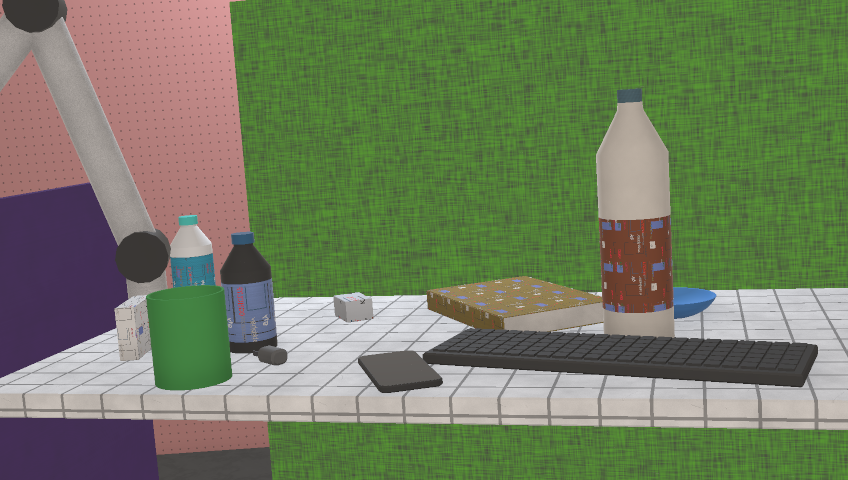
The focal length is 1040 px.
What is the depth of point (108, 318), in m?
1.737
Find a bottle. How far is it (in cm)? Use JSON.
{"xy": [248, 296], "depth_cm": 136.2}
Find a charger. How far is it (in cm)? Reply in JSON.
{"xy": [271, 355], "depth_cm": 128.9}
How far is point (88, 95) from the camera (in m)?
1.510
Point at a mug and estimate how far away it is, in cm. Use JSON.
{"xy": [189, 337], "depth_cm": 120.3}
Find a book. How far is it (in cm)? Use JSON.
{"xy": [517, 305], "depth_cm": 141.8}
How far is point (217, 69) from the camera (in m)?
3.739
